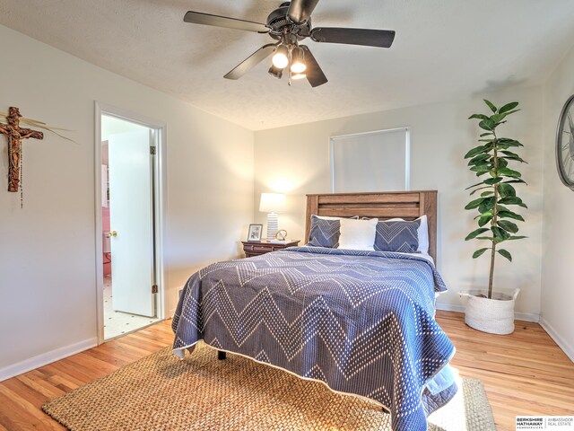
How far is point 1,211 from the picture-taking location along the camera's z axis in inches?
79.3

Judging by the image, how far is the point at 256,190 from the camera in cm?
456

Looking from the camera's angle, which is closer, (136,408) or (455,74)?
(136,408)

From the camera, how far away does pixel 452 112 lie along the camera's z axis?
3297mm

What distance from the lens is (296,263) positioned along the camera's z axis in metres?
2.26

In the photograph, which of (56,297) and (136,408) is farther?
(56,297)

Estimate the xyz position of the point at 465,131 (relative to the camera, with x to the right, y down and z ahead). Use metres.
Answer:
(1.95, -0.91, 3.25)

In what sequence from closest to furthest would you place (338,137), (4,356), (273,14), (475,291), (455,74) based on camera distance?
1. (273,14)
2. (4,356)
3. (455,74)
4. (475,291)
5. (338,137)

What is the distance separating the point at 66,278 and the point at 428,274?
2.80 metres

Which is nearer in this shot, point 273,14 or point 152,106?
point 273,14

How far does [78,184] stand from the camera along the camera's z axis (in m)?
2.42

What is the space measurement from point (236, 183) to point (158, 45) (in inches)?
84.4

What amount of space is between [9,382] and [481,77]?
4397mm

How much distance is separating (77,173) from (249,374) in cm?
206

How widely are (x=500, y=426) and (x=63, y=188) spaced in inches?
127

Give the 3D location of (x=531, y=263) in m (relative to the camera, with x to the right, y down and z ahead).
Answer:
(2.48, 0.49, 3.03)

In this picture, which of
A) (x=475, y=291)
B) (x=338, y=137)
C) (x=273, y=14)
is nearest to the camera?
(x=273, y=14)

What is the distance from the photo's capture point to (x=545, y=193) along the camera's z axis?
2883 millimetres

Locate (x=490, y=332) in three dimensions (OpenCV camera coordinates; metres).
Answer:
(1.87, 1.08, 2.75)

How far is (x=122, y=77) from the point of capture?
2.73 meters

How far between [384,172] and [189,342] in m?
2.82

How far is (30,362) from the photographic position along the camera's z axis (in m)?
2.14

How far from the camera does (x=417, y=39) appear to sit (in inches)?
84.4
